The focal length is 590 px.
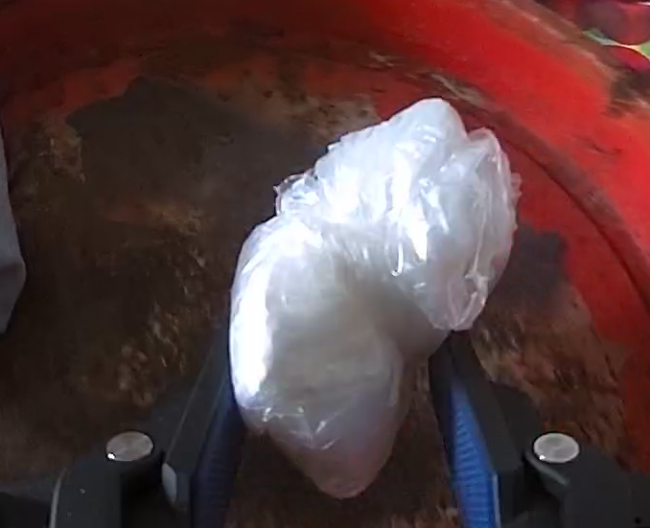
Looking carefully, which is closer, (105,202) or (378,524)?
(378,524)

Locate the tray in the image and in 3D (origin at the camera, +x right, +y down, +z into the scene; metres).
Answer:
(638,130), at (0.091, -0.036, 0.150)

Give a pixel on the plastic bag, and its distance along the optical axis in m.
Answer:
(380, 264), 0.103 m

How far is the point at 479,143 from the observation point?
4.24 inches

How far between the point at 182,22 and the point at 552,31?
12.6 cm

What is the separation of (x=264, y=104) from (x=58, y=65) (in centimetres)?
7.8

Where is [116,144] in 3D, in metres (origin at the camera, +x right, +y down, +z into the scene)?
(-0.068, -0.037, 0.180)

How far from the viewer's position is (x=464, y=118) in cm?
18.5

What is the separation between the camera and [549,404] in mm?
150

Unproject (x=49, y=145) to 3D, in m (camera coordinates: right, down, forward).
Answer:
(-0.093, -0.037, 0.179)

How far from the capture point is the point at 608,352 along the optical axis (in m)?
0.155

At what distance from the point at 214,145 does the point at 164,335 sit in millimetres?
63

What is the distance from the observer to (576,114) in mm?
164

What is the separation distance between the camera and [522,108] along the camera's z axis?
17.7 cm

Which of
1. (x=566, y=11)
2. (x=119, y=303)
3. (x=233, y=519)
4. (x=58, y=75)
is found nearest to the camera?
(x=233, y=519)

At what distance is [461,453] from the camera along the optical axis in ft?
0.299

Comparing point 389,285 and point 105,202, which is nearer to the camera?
point 389,285

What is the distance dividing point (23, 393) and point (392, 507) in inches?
4.06

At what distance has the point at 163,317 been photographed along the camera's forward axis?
15.8cm
